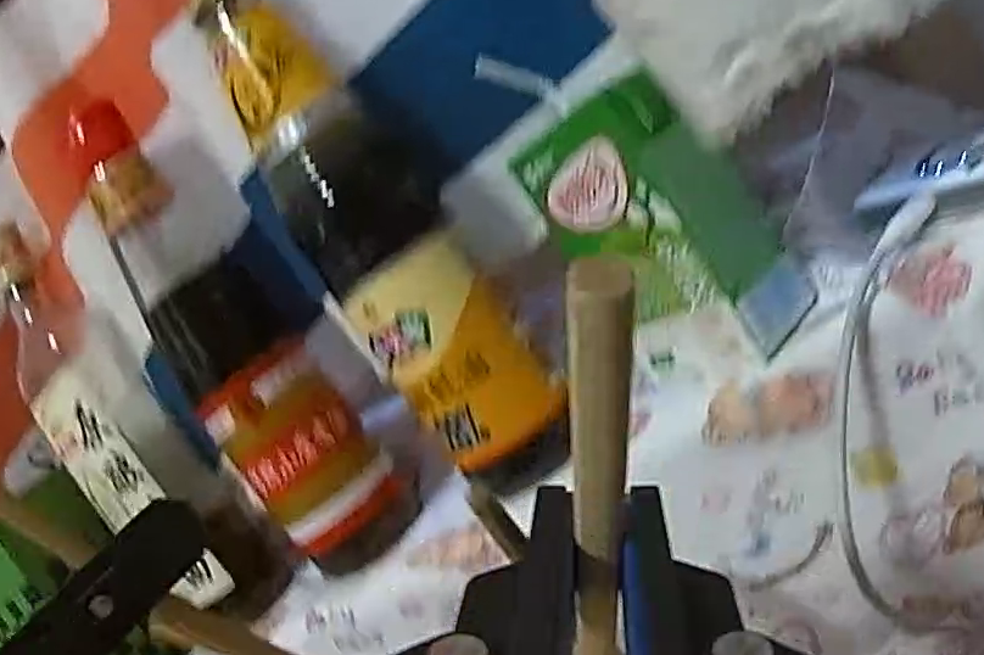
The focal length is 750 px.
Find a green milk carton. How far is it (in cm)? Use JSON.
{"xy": [624, 182], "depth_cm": 24.7}
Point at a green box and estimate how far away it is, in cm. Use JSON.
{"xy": [1, 577], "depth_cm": 28.0}
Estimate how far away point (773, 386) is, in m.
0.243
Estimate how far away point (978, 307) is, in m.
0.219
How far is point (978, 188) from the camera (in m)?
0.223
